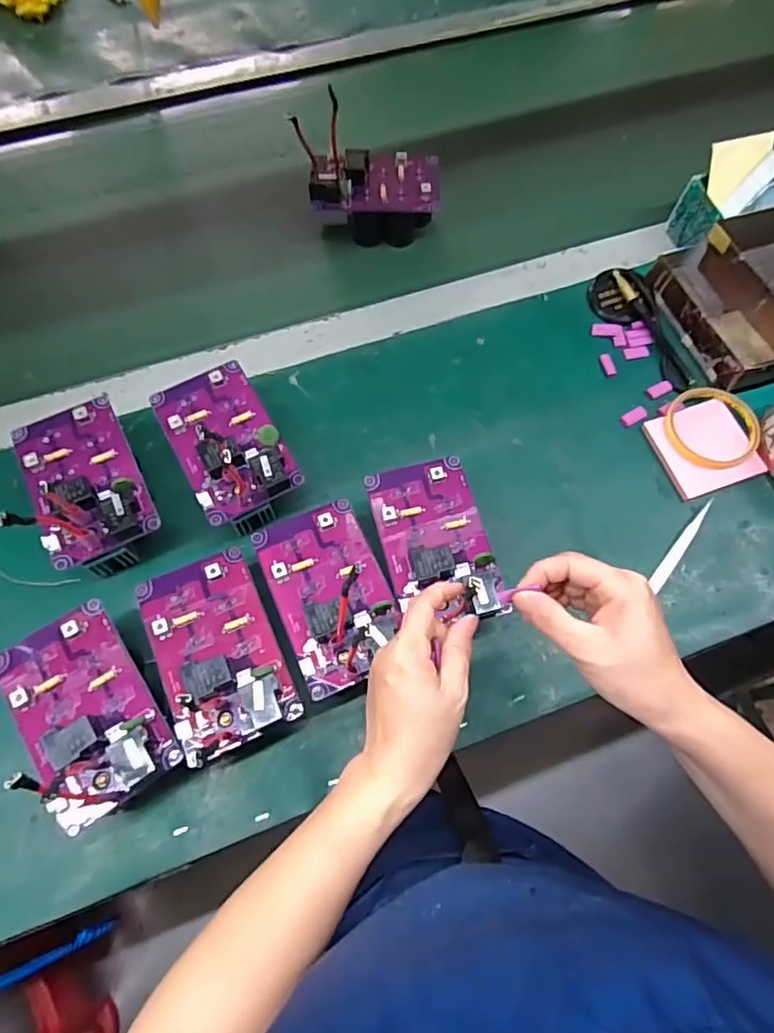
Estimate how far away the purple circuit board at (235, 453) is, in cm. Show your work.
Endpoints: (194, 377), (260, 509)
Real size ≈ 13.1 cm
Size in the image = √((260 − 194)² + (509 − 377)²) = 148 px
Focal length ≈ 580 px
Distance = focal length × real size ÷ size in the image = 580 × 13.1 ÷ 148 = 51.3 cm
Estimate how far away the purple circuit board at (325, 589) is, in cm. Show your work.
Endpoints: (297, 514), (361, 682)
Real size ≈ 13.6 cm
Size in the image = √((361 − 297)² + (682 − 514)²) = 180 px
Distance = focal length × real size ÷ size in the image = 580 × 13.6 ÷ 180 = 43.8 cm
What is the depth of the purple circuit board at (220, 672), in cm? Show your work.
Endpoints: (177, 569), (247, 744)
Real size ≈ 13.6 cm
Size in the image = √((247 − 177)² + (744 − 569)²) = 188 px
Distance = focal length × real size ÷ size in the image = 580 × 13.6 ÷ 188 = 42.0 cm
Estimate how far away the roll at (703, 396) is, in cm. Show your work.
Endpoints: (663, 428), (761, 428)
Real size ≈ 9.5 cm
Size in the image = 761 − 663 = 98 px
Distance = focal length × real size ÷ size in the image = 580 × 9.5 ÷ 98 = 56.2 cm
